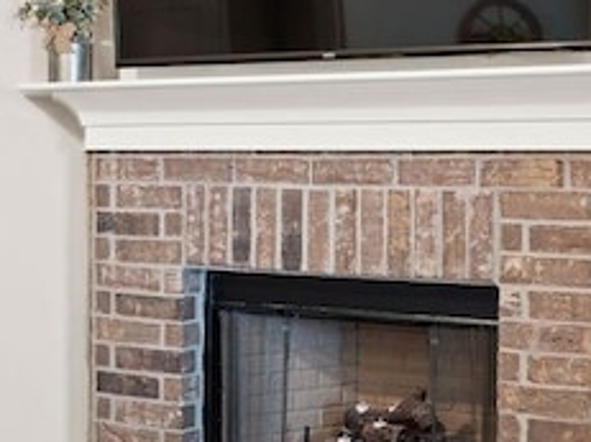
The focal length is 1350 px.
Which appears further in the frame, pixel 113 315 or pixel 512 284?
pixel 113 315

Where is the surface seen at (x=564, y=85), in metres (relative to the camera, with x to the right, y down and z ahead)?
(0.54, -0.27, 2.67)

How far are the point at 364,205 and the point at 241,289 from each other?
47 cm

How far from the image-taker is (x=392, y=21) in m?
3.03

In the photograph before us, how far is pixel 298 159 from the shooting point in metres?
3.18

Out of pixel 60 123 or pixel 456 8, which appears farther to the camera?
pixel 60 123

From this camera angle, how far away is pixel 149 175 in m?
3.43

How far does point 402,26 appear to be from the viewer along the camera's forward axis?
301cm

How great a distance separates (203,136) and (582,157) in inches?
39.2

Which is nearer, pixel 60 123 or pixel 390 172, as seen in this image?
pixel 390 172

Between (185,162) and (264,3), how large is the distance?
44cm

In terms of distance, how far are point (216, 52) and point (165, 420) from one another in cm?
92

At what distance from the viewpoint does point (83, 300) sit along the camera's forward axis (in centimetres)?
372

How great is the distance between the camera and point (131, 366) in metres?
3.47

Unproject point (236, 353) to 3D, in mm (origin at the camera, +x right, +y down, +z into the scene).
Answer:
(-147, 337, 3438)

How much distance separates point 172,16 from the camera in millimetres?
3393

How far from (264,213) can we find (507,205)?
2.15 feet

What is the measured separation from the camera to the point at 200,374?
343 centimetres

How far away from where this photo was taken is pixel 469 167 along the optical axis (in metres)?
2.90

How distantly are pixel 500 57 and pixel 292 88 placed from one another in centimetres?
48

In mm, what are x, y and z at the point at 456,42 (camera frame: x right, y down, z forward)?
(353, -392, 2930)
